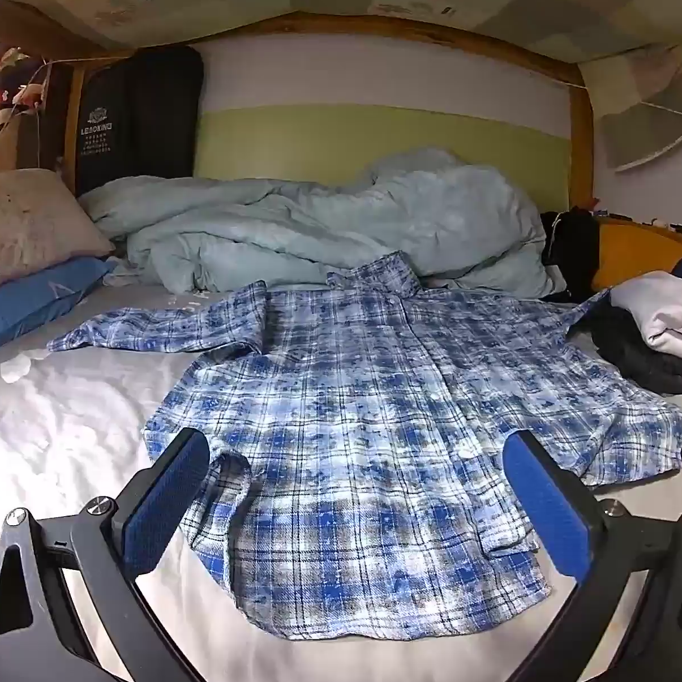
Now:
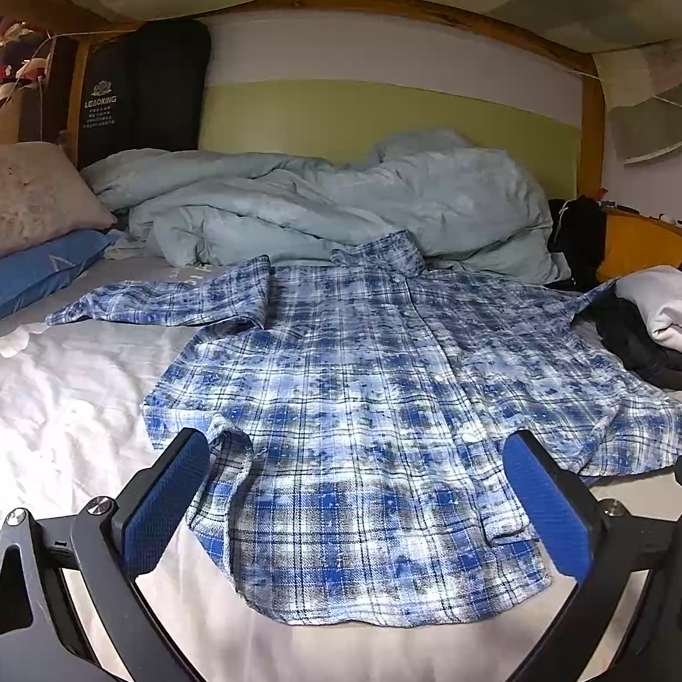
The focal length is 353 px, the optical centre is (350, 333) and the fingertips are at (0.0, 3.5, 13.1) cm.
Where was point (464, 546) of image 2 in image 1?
[462, 559]
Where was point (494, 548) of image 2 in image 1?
[492, 560]
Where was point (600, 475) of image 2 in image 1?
[597, 483]
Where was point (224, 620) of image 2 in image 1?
[226, 637]
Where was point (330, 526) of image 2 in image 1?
[328, 544]
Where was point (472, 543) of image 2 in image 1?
[469, 556]
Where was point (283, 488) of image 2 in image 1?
[282, 508]
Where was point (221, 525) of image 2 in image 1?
[221, 544]
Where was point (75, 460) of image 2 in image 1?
[79, 484]
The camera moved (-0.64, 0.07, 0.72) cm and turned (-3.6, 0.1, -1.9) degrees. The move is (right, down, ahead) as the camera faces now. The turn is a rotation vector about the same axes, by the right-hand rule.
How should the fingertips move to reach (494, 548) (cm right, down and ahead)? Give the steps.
Match in image 1: (492, 560)
Lens distortion: too large to triangulate
Depth ~ 18.9 cm
Right of the camera ~ 9.6 cm
Down from the camera ~ 14.4 cm
From the fingertips = (right, down, depth) - fingertips = (9.6, 14.4, 18.9) - (0.0, 3.5, 13.1) = (9.6, 10.9, 5.8) cm
If I closed now, would that point be between the fingertips? no
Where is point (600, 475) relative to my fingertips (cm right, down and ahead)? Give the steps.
Match in image 1: (597, 483)
Lens distortion: too large to triangulate
Depth ~ 22.6 cm
Right of the camera ~ 21.3 cm
Down from the camera ~ 12.1 cm
From the fingertips = (right, down, depth) - fingertips = (21.3, 12.1, 22.6) - (0.0, 3.5, 13.1) = (21.3, 8.6, 9.5) cm
If I closed now, would that point be between the fingertips? no
